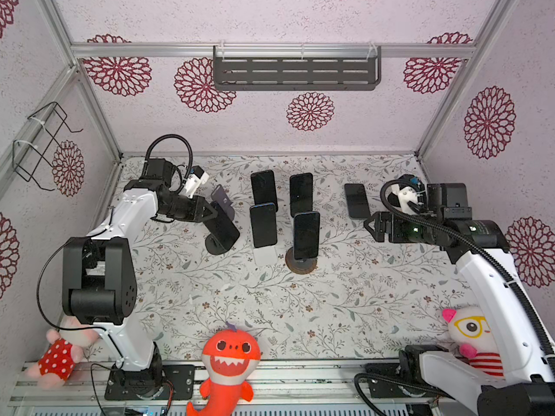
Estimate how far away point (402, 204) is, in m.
0.689
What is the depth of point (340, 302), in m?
0.879
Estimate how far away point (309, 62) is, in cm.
96.1
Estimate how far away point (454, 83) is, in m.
1.040
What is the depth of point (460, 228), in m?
0.516
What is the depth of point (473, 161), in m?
1.007
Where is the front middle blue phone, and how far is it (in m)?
(263, 216), 0.880 m
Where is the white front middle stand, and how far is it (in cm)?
(266, 256), 95.8 cm
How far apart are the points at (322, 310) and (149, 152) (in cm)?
61.0
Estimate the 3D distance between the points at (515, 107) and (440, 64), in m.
0.262
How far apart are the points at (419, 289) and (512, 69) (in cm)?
64.1
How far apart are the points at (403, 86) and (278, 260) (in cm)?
70.9
